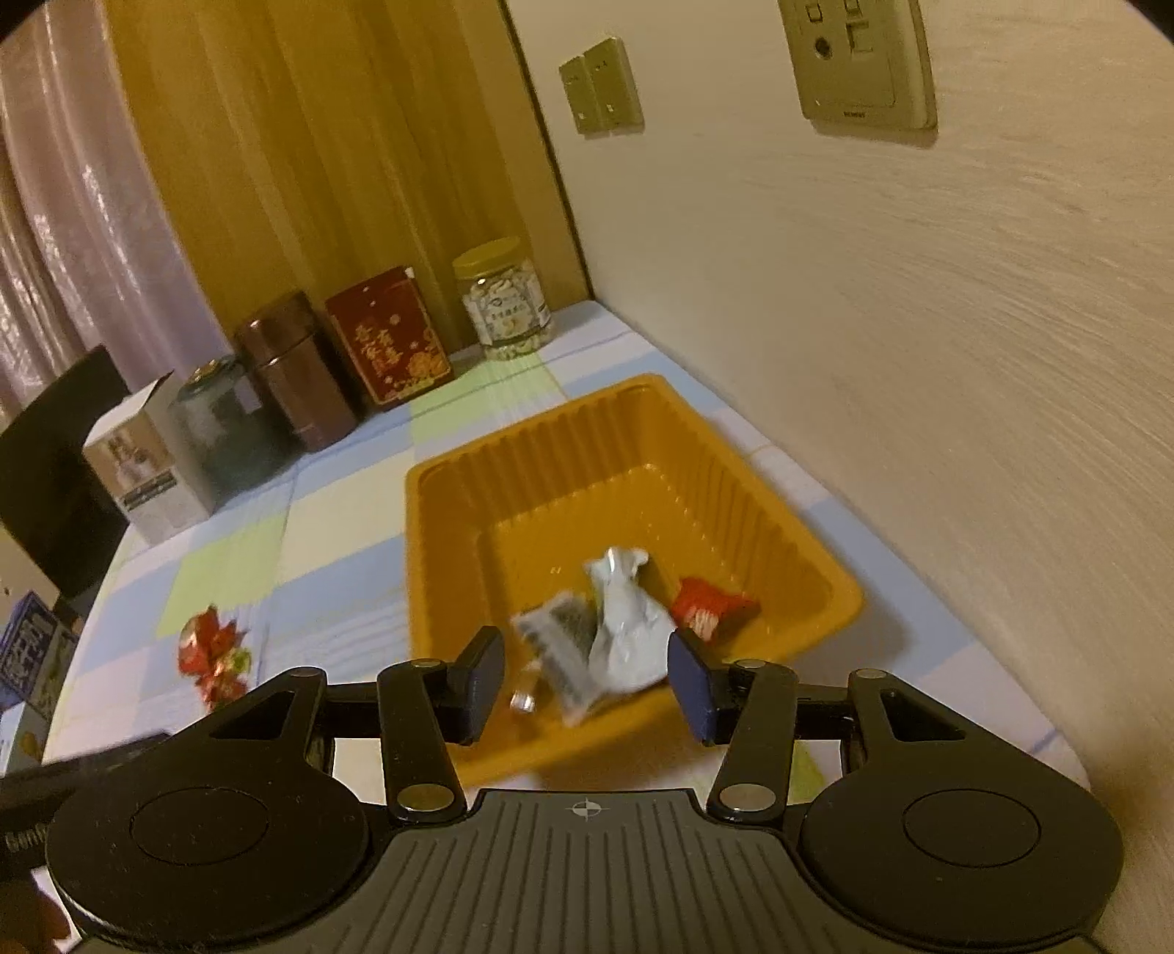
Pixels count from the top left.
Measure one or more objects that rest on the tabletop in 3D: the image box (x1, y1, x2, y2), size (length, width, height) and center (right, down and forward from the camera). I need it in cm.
- red candy wrapper: [670, 578, 759, 642], [4.2, 3.9, 2.7], [7.1, 7.9, 29.8] cm

